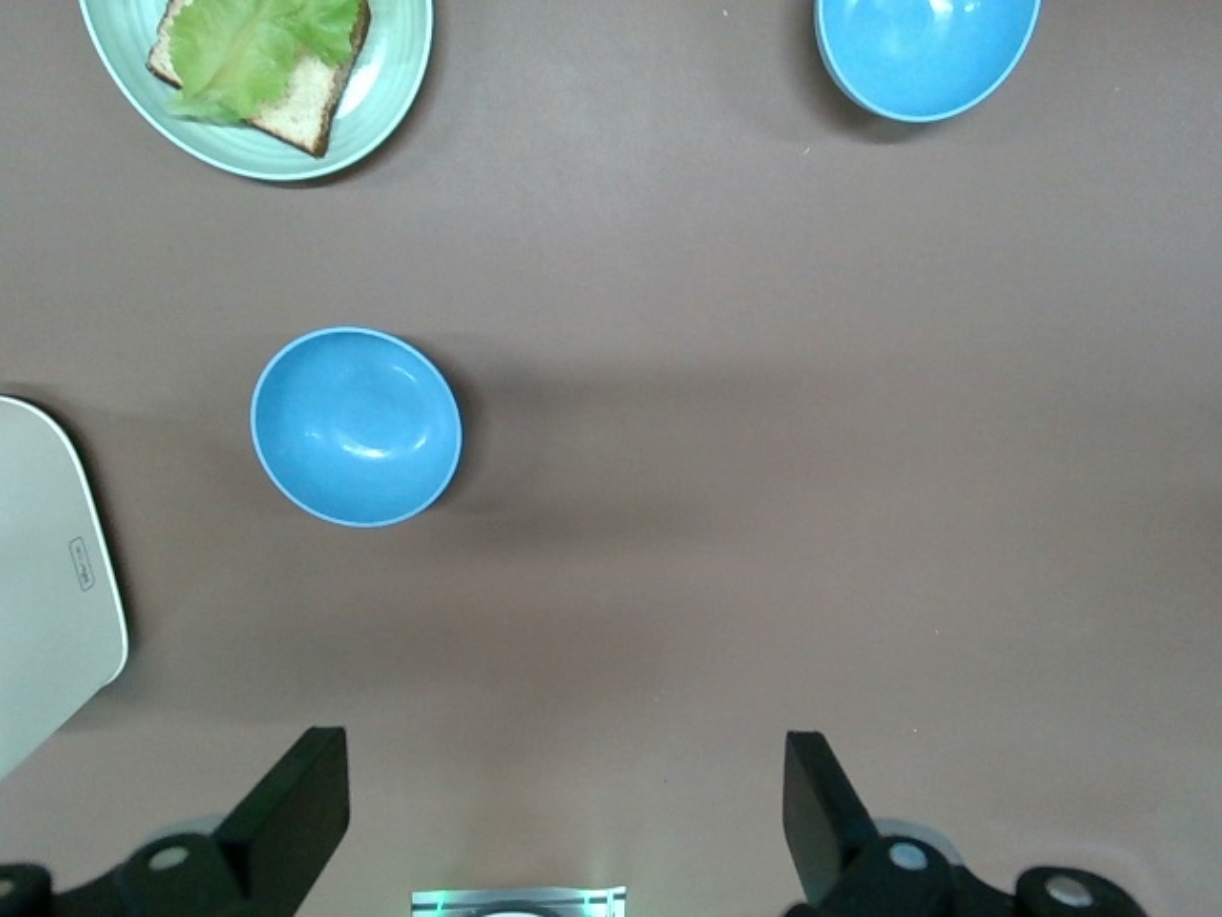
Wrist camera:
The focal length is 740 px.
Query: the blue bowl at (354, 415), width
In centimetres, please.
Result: 13.3 centimetres wide.
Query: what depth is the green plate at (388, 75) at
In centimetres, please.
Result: About 46.4 centimetres from the camera.
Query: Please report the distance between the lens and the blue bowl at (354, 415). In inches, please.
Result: I'd estimate 20.6 inches.
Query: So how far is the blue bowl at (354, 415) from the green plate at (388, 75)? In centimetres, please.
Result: Just about 22.3 centimetres.
